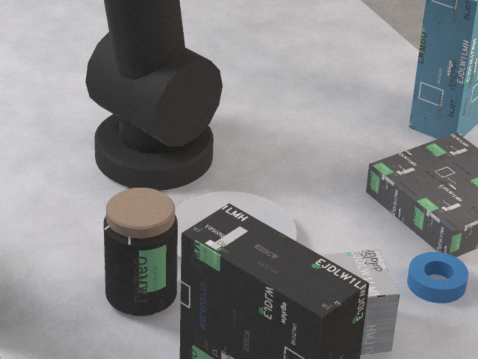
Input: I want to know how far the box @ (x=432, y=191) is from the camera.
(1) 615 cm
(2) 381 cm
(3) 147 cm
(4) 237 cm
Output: 3
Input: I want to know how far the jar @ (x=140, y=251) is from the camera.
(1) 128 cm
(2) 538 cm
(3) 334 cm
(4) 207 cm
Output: 1
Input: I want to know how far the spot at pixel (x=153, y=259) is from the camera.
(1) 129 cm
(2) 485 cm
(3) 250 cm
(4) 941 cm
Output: 1
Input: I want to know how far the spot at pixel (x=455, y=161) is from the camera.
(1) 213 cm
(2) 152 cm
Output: 2
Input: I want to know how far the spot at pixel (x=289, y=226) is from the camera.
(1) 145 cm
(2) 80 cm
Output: 1
